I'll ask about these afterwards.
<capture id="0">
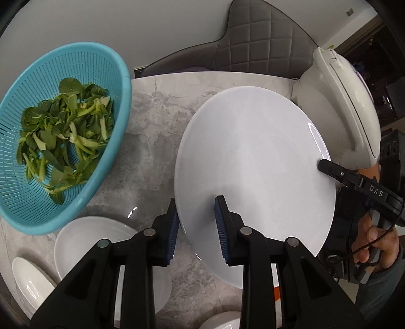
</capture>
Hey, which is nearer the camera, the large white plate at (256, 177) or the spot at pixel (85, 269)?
the spot at pixel (85, 269)
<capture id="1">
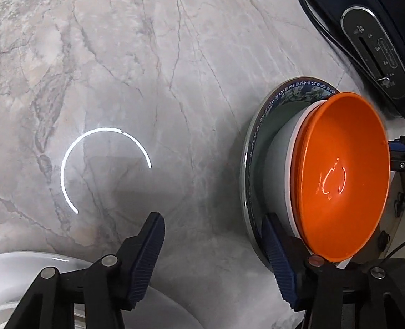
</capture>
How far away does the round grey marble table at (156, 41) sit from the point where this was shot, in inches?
about 5.8 inches
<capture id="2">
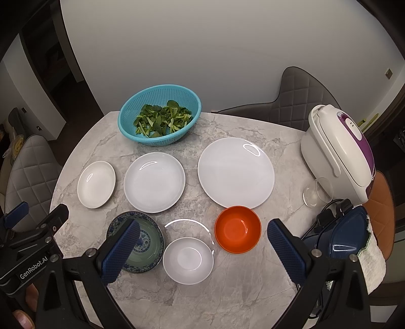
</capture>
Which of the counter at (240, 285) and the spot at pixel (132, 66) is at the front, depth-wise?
the counter at (240, 285)
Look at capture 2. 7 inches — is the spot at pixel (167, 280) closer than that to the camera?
no
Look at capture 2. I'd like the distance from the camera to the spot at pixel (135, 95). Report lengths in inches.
about 17.4 inches
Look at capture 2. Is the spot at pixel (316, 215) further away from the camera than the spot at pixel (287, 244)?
yes
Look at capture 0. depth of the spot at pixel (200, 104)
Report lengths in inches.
about 10.0 inches
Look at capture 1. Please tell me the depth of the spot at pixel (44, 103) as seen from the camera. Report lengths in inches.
about 4.6 inches
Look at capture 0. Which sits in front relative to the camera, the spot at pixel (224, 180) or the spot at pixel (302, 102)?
the spot at pixel (224, 180)
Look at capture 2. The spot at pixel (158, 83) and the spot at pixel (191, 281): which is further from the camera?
the spot at pixel (158, 83)
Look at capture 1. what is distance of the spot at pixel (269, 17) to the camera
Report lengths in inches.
about 7.6 inches
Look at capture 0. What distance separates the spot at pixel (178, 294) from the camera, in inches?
about 7.1 inches
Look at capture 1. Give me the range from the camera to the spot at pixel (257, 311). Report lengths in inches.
about 6.7 inches
